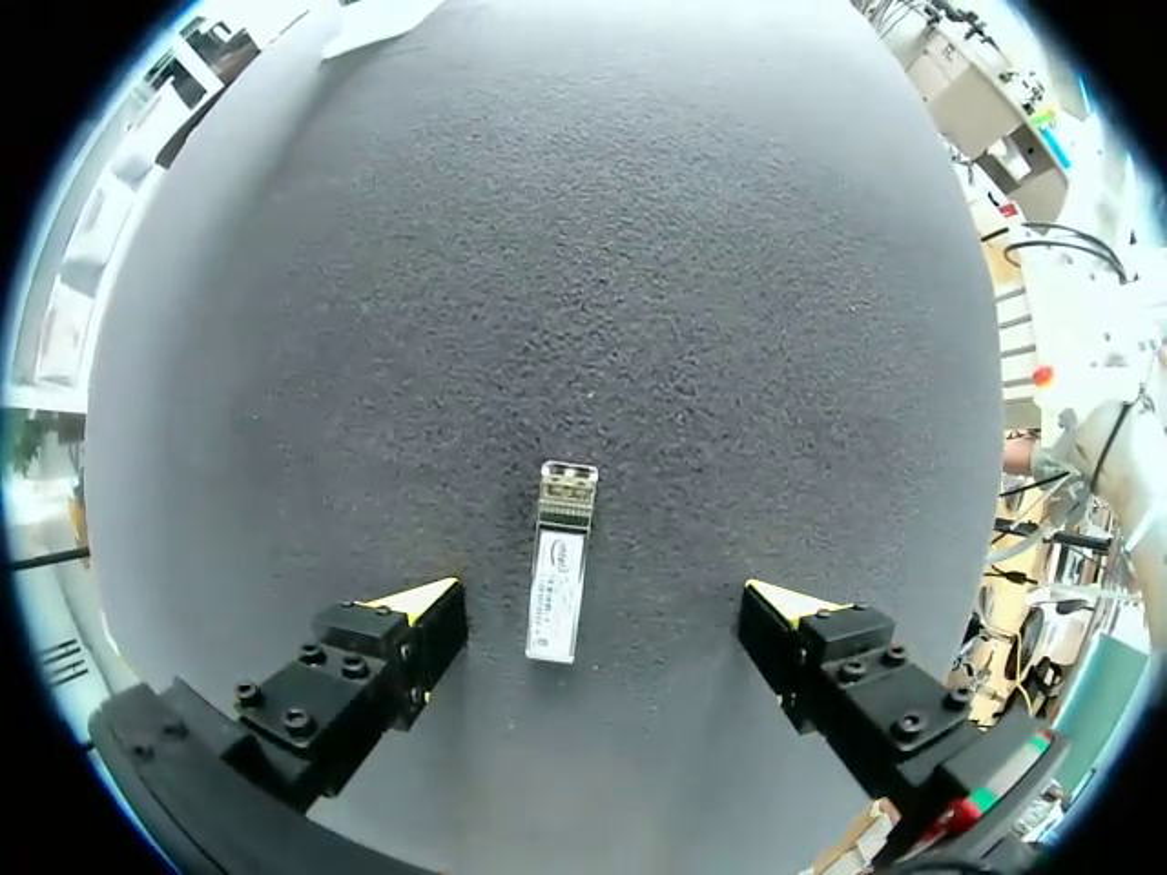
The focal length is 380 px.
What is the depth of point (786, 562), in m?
0.104
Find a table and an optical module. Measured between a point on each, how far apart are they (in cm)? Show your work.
Table: pixel (549, 219), depth: about 10.4 cm
Optical module: pixel (562, 587), depth: about 9.4 cm
Offset in the image plane: about 10.7 cm
Depth offset = 10.4 - 9.4 = 1.0 cm
Straight-line distance = sqrt(offset in the image plane^2 + depth offset^2) = sqrt(10.7^2 + 1.0^2) = 10.7 cm
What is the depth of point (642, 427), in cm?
10.3
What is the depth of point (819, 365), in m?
0.107
